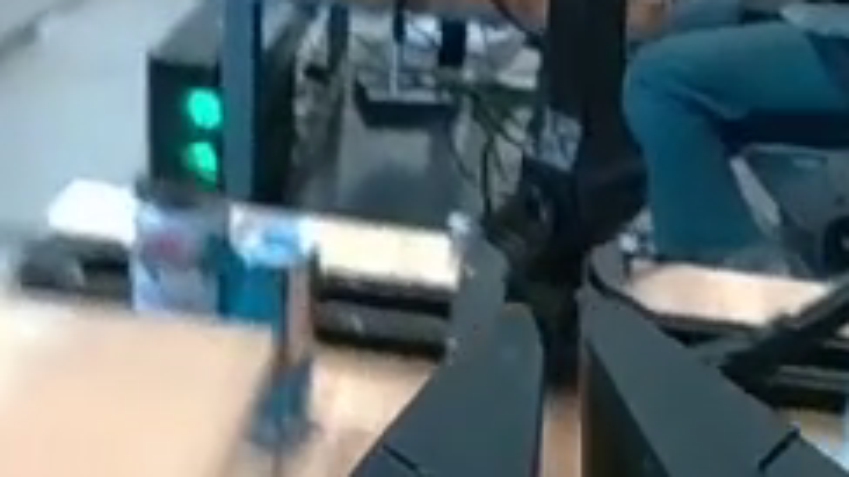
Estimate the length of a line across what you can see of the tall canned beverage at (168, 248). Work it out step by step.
Real span ≈ 5.7 cm
Edges: (130, 245), (227, 253)
Apparent span = sqrt((227 - 130)^2 + (253 - 245)^2) = 97 px
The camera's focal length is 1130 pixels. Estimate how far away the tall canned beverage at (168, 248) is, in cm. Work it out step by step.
Distance from the camera = focal length * real span / apparent span = 1130 * 5.7 / 97 = 66.4 cm
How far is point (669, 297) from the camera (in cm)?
89.1
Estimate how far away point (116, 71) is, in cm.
345.7
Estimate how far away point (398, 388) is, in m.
0.770
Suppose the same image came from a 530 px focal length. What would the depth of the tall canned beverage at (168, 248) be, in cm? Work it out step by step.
Distance from the camera = focal length * real span / apparent span = 530 * 5.7 / 97 = 31.1 cm
